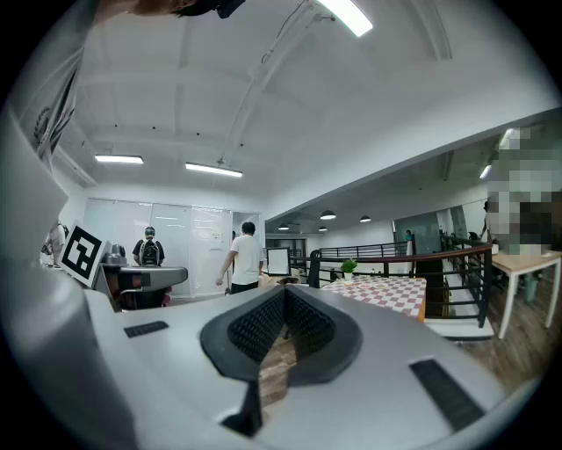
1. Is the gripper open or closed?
The gripper looks partly open, with a gap between its two dark fingers.
2. What distance separates the spot at [259, 221] from the camera?
Around 4.22 m.
3. Could you estimate how far the spot at [211, 122] is from the camera?
Around 2.21 m.
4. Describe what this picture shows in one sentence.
A wide-angle view over a grey gripper with black fingers shows an indoor room with white walls, ceiling lights, a few people, a table with a checked cloth, and a railing.
5. closer one? the spot at [231, 163] / the checked table located at [391, 287]
The checked table located at [391, 287].
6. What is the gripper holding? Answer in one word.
Nothing
